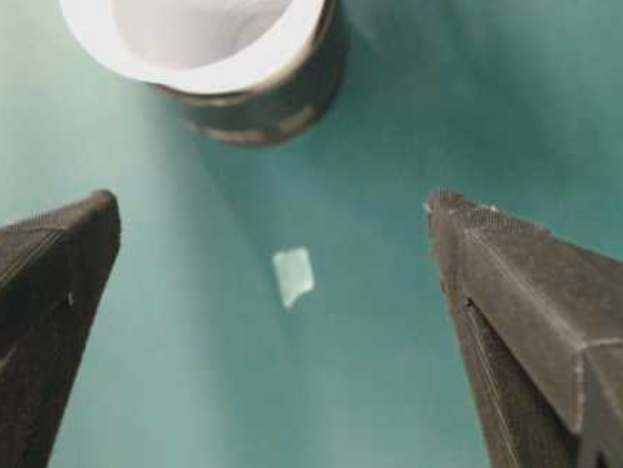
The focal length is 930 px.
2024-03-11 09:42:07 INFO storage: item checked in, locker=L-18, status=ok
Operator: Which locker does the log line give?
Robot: L-18
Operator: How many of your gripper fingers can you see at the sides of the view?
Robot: Two gripper fingers are visible.
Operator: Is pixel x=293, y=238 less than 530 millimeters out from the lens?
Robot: yes
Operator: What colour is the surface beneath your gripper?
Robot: Teal green
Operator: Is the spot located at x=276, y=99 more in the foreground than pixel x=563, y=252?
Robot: no
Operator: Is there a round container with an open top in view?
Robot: Yes, there is a round, open-topped container near the top of the view.
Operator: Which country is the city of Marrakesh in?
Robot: Morocco
